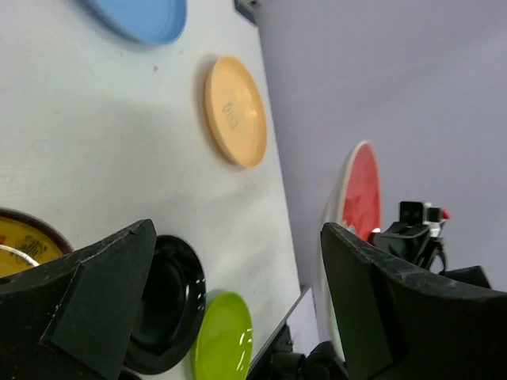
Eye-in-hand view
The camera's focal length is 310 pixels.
Along the viewing direction, how far away is the yellow-patterned plate seen at (x=27, y=235)? Answer: 243 millimeters
Tell me whether the jaws would still fall short of the light blue plate seen at (x=148, y=21) once pushed 200 millimeters along their axis. (Y/N) Answer: Y
what sideways move puts the gripper in line with the yellow-patterned plate seen at (x=27, y=235)? Answer: 169 millimeters left
Which way must you shift to be aligned with the light blue plate seen at (x=148, y=21): left or right? Answer: left
